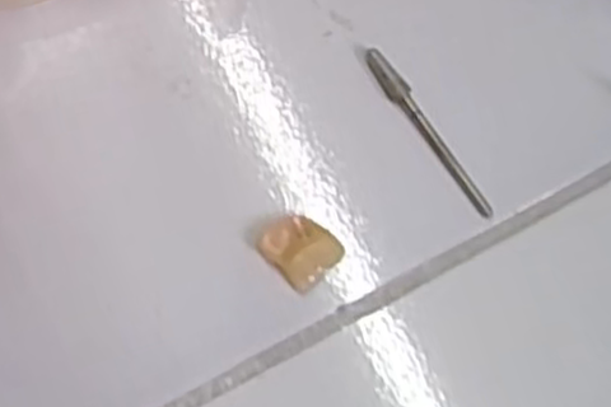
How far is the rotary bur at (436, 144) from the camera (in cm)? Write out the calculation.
Endpoints: (365, 50), (492, 211)
Actual span ≈ 4.5 cm
Span in the image = √((492 − 365)² + (211 − 50)²) = 205 px
Focal length ≈ 950 px
Distance from the camera = focal length × actual span / span in the image = 950 × 4.5 / 205 = 20.9 cm
